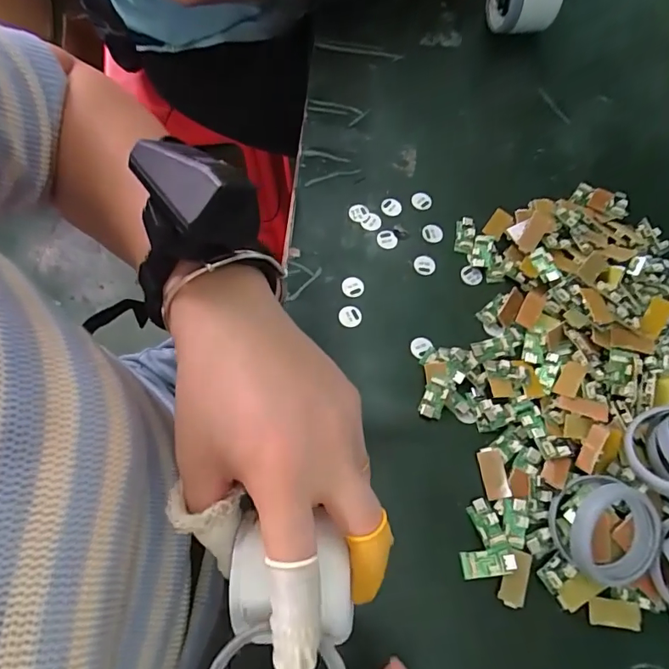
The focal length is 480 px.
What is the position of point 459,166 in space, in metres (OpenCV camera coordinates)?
(0.116, -0.156, 0.444)

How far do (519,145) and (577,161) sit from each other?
0.057 m

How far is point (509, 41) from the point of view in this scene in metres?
0.534

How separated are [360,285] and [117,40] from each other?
622 millimetres

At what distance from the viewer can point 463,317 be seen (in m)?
0.373

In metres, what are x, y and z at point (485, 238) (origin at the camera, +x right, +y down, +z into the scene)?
(0.127, -0.080, 0.402)

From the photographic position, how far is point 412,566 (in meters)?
0.300

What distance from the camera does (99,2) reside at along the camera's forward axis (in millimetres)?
676

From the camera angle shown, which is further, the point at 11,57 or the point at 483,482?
the point at 483,482

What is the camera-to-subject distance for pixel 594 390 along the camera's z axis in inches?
13.38

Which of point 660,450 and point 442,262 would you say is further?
point 442,262

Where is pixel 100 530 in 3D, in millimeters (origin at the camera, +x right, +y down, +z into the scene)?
(-101, 84, 206)

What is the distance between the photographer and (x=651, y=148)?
0.494 meters

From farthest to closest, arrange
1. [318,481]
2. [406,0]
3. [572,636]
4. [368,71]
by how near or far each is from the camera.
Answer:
[406,0] > [368,71] > [572,636] > [318,481]

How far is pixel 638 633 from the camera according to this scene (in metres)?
0.292

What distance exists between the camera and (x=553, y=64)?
53.3cm

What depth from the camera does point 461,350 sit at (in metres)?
0.354

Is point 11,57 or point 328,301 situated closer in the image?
point 11,57

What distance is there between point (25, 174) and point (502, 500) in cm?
33.6

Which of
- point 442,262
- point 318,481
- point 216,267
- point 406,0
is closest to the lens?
point 318,481

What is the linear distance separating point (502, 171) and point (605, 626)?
1.184 ft

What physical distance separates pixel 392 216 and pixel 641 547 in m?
0.293

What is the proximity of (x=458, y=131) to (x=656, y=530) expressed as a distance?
0.373 m
